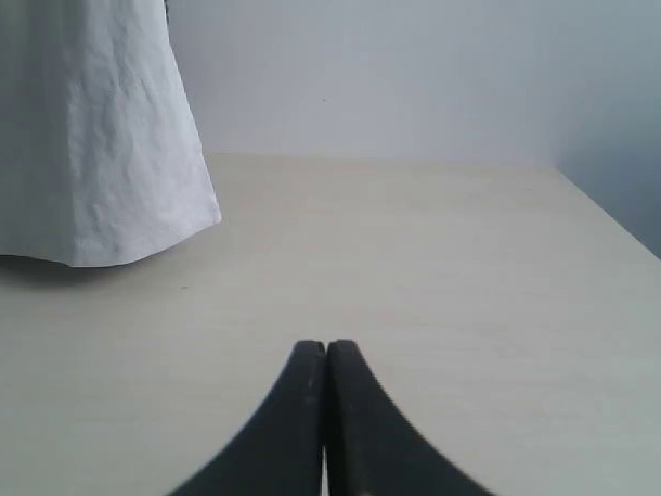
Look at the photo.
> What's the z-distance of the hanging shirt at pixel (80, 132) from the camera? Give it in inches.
15.1 inches.
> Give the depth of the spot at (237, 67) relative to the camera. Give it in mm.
651 millimeters.
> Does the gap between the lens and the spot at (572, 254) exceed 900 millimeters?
No.
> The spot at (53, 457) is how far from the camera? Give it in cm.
30.5 centimeters.
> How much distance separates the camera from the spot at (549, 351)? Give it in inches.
16.9 inches.
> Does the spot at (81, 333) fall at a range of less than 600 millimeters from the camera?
Yes.
